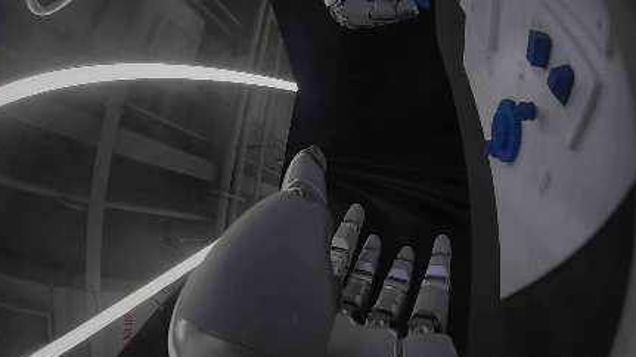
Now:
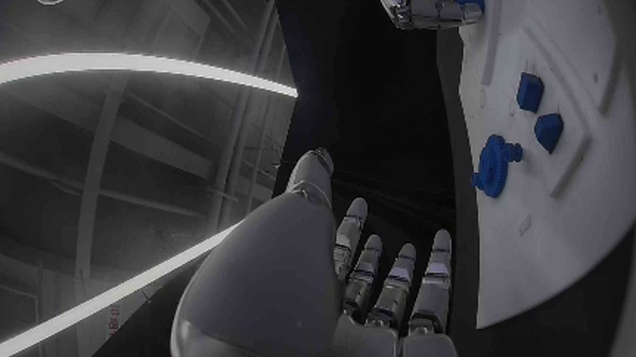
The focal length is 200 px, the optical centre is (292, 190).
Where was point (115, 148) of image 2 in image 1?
[119, 159]
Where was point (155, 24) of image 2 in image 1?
[150, 32]
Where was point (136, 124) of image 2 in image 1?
[138, 133]
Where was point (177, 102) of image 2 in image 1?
[178, 107]
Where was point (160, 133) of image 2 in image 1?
[162, 140]
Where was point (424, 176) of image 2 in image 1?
[430, 158]
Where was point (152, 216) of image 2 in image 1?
[159, 223]
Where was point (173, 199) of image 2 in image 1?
[179, 205]
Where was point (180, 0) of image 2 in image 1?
[174, 6]
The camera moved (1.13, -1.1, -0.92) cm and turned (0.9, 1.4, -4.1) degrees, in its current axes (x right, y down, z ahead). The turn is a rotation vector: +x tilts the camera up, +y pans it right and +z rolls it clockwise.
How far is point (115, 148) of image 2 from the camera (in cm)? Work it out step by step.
Match in image 1: (119, 159)
Lens distortion: too large to triangulate
Depth by eye ≈ 154.8 cm
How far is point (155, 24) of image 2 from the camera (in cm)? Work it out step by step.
Match in image 1: (150, 32)
Lens distortion: too large to triangulate
Depth by eye ≈ 167.2 cm
